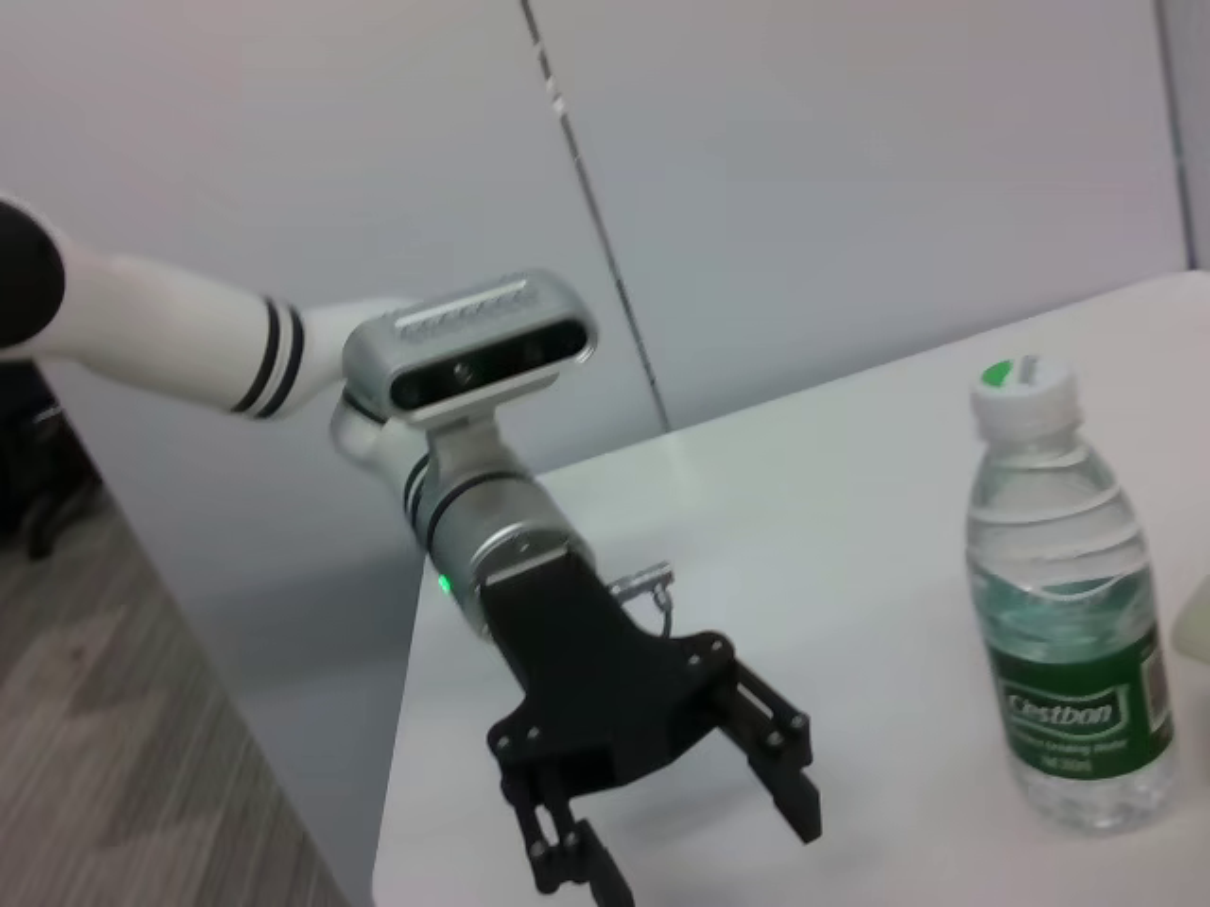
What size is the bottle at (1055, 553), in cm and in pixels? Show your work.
Actual size ~ 17.9 cm
Opposite edges: (1012, 358), (1117, 831)
Size in the image = sqrt((1117 - 1012)**2 + (831 - 358)**2) = 485 px
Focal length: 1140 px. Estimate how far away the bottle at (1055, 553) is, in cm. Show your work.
Depth = focal length * actual size / size in the image = 1140 * 17.9 / 485 = 42.1 cm
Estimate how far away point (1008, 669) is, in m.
0.405
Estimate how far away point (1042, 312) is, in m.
0.845
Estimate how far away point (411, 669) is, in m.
0.666
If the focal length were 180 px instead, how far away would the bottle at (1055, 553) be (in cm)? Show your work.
Depth = focal length * actual size / size in the image = 180 * 17.9 / 485 = 6.6 cm
